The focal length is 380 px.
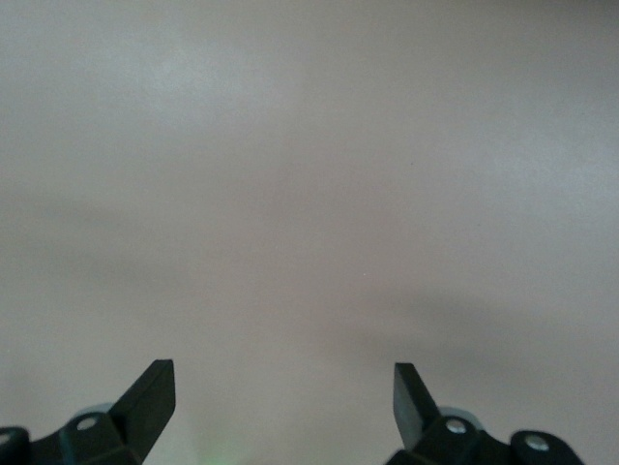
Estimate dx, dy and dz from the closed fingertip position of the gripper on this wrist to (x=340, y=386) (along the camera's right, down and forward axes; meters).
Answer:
(0.056, 0.175, 0.413)

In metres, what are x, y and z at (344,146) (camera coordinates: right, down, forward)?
(0.045, -0.120, 0.516)

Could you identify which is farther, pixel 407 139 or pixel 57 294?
pixel 57 294

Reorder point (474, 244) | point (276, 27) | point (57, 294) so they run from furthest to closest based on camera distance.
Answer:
1. point (57, 294)
2. point (474, 244)
3. point (276, 27)

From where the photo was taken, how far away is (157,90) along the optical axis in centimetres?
51.7

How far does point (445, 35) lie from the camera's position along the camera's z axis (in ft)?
1.588

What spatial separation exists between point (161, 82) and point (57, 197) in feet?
0.759

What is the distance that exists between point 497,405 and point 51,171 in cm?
75.2

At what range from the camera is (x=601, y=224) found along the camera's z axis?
1.677ft

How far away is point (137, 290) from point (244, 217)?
0.203 meters

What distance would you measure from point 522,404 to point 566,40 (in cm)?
51.3

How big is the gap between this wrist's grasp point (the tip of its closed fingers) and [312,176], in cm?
38.8

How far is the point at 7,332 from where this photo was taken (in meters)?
0.593

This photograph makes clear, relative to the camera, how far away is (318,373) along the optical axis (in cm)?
57.6

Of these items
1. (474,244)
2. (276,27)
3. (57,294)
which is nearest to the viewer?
(276,27)

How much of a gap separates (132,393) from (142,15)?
541 mm

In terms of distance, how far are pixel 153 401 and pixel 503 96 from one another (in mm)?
534

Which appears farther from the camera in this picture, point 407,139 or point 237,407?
point 237,407

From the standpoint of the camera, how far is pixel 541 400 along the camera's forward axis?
0.558 meters

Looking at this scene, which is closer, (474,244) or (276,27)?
(276,27)

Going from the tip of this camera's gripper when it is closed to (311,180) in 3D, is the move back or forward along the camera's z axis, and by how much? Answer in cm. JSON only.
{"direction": "forward", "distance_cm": 36.3}

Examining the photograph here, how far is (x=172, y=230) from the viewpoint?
1.804 feet

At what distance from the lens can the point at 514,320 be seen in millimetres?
541

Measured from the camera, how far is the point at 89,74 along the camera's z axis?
1.699 ft

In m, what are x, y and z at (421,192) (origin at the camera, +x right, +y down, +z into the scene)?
(0.152, -0.058, 0.521)

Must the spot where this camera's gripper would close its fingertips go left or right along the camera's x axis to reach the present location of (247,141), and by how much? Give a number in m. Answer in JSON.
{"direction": "left", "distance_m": 0.080}

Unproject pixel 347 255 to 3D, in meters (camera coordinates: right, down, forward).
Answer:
(0.052, 0.031, 0.542)
